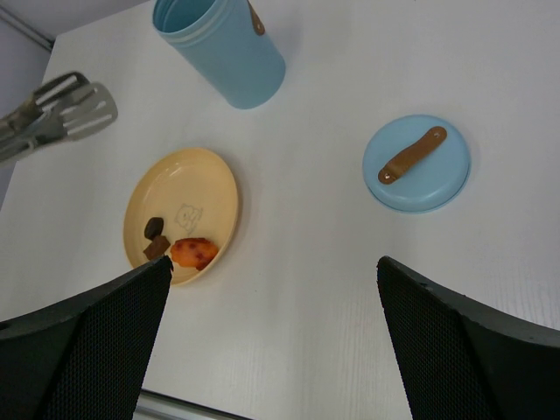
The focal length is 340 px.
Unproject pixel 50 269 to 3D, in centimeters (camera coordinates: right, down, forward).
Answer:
(-40.3, 9.9, 59.5)

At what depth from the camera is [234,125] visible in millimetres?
505

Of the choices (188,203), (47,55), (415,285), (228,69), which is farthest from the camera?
(47,55)

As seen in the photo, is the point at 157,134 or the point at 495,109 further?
the point at 157,134

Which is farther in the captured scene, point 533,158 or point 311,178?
point 311,178

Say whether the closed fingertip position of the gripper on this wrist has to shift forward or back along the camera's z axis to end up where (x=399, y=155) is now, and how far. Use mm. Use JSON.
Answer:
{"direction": "forward", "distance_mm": 199}

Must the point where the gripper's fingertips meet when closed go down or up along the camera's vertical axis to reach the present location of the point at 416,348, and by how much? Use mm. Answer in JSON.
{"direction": "down", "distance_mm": 22}

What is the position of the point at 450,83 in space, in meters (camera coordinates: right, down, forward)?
(0.193, -0.147, 0.385)

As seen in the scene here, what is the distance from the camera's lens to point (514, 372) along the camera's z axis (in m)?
0.06

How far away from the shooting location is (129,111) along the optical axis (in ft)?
2.05

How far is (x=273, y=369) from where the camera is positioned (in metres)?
0.38

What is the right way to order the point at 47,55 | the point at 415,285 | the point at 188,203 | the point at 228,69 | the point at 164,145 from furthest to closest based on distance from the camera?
1. the point at 47,55
2. the point at 164,145
3. the point at 188,203
4. the point at 228,69
5. the point at 415,285

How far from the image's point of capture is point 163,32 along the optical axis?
1.250ft

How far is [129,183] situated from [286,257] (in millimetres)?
320

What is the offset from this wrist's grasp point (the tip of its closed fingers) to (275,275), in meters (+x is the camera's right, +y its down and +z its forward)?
(-0.002, 0.054, 0.262)

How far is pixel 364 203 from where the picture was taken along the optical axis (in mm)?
389

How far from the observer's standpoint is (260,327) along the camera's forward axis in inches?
15.78

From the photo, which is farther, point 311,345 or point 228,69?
point 228,69

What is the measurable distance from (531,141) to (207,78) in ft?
1.26

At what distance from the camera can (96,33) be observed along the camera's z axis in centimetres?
75.7

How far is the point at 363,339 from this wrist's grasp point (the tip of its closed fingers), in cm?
24.5

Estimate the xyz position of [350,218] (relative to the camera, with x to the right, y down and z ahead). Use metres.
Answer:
(0.080, 0.006, 0.391)

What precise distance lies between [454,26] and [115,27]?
67.4cm

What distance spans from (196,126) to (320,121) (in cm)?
20.8

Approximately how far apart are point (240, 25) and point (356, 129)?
0.18m

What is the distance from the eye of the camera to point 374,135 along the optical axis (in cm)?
40.7

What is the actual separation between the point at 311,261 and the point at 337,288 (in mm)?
43
